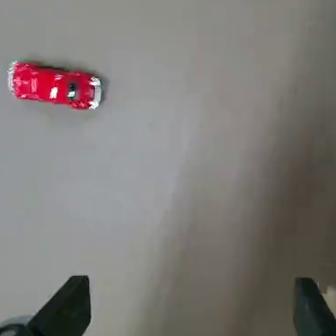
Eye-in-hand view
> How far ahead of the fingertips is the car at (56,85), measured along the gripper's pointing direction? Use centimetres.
That'd be 26 centimetres.
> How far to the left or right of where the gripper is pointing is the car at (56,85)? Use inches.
That's 7 inches left.
